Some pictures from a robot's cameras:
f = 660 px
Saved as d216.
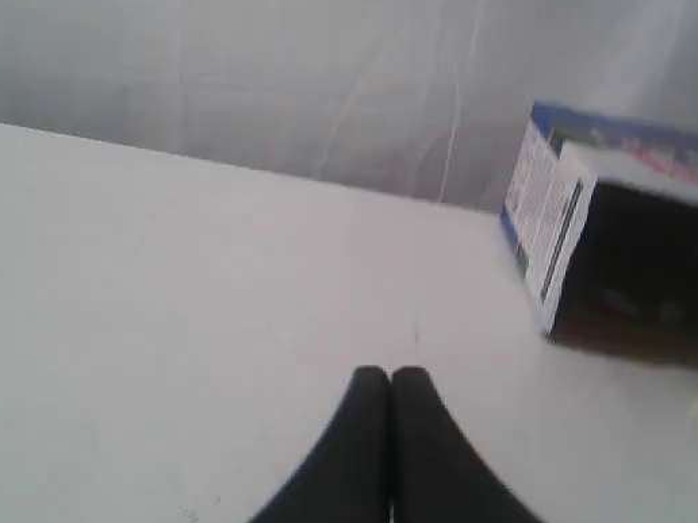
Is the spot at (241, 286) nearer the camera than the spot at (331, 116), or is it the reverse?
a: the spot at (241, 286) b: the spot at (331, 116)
a: the spot at (241, 286)
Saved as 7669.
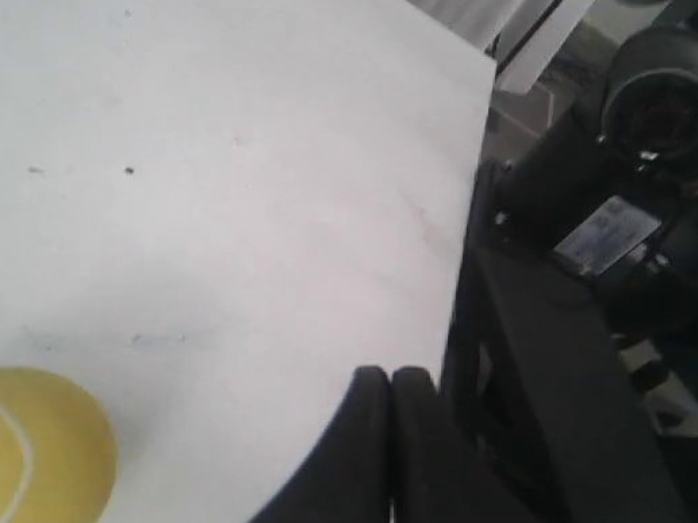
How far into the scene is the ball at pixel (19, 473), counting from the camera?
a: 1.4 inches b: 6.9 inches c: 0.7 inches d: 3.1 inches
b: 6.9 inches
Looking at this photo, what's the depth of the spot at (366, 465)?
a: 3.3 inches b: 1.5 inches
a: 3.3 inches
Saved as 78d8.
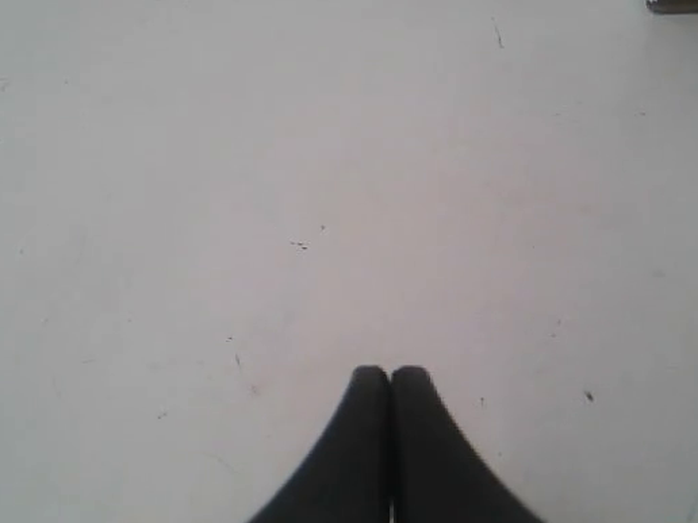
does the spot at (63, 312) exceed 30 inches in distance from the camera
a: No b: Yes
a: No
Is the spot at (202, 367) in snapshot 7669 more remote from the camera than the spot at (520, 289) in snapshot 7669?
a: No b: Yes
a: No
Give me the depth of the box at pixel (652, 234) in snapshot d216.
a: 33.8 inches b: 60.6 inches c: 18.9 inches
c: 18.9 inches
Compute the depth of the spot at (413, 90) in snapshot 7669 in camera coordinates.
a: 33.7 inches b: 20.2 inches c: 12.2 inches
b: 20.2 inches
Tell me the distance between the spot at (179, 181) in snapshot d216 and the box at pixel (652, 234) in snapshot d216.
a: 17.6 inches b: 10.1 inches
a: 17.6 inches
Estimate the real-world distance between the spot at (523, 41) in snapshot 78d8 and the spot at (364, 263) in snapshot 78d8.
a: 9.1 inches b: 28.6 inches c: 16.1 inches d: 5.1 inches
a: 9.1 inches
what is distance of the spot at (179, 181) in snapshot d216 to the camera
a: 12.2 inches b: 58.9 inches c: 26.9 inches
c: 26.9 inches
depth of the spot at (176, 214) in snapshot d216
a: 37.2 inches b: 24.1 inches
b: 24.1 inches
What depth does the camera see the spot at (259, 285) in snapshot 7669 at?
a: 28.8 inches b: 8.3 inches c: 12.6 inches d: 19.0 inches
c: 12.6 inches
